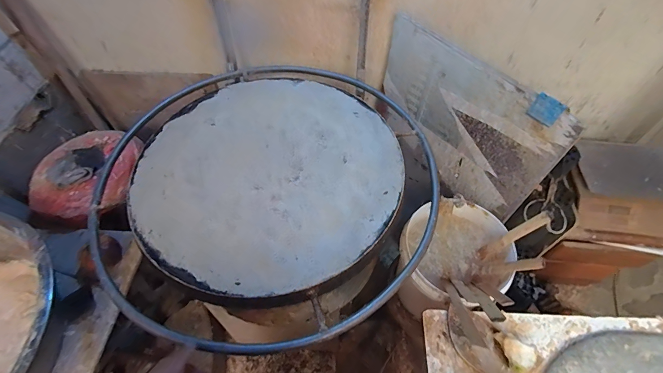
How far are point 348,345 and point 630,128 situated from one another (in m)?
1.328

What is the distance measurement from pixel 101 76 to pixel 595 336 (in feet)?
5.708

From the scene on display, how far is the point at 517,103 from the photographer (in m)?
0.819

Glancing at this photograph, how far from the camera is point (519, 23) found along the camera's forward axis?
1009 millimetres

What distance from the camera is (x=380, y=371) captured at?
1063mm

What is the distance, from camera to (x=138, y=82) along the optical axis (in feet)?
4.274

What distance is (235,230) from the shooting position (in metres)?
0.700

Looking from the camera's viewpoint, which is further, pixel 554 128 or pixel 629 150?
pixel 629 150

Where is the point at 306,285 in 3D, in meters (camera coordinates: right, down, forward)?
(-0.048, 0.189, 0.631)

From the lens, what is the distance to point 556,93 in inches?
47.25

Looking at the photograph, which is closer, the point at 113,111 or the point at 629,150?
the point at 629,150

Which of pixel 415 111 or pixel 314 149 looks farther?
pixel 415 111

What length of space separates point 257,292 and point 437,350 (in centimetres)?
41.4

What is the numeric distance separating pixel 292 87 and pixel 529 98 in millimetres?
615

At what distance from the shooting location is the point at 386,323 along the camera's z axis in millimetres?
1145

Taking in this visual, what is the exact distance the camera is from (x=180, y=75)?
1233mm

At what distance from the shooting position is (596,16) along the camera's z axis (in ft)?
3.214

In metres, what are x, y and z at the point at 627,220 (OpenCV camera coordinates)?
(0.970, 0.111, 1.076)

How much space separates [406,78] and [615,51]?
688 millimetres

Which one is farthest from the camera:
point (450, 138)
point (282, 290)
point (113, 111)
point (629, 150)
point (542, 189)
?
point (113, 111)

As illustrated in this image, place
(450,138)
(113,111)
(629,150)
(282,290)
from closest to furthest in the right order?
(282,290) → (450,138) → (629,150) → (113,111)

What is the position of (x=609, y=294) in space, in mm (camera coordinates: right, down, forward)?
(1215, 474, 1436)

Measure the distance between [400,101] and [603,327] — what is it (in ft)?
2.681
